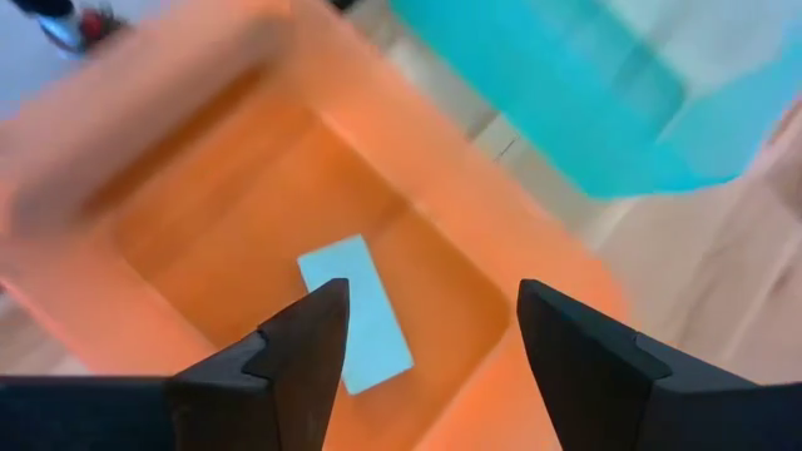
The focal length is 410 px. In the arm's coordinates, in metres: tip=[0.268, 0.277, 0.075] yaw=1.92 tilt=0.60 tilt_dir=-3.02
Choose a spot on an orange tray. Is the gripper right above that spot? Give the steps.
Orange tray: at (152, 312)
Going straight down, the gripper lands at: (400, 312)
Offset right in the image ~ -0.104 m
Offset up in the image ~ 0.000 m
Image right, in the arm's axes = (cos(yaw), sin(yaw)) = (cos(1.92), sin(1.92)) = (-0.342, 0.940)
Image up, in the arm's axes = (-sin(yaw), cos(yaw)) = (-0.940, -0.342)
Move = offset right * image right + offset up * image up = -0.104 * (-0.342, 0.940) + 0.000 * (-0.940, -0.342) = (0.036, -0.098) m
Goal = tip + move = (0.268, 0.277) + (0.036, -0.098) = (0.304, 0.179) m
Length of the move = sqrt(0.036**2 + (-0.098)**2) = 0.104 m
Lined up (within 0.02 m)? 0.104 >= 0.02, so no
